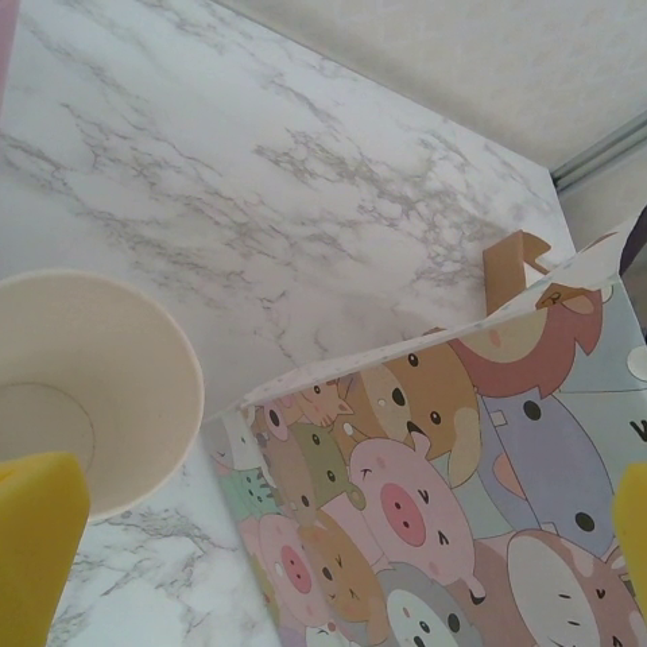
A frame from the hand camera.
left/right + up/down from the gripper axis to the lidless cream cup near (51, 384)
left: 15.2 cm, down: 8.5 cm
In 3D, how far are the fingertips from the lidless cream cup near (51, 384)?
22.5 cm
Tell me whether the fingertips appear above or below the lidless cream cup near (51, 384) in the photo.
below
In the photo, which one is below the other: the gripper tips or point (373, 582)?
point (373, 582)
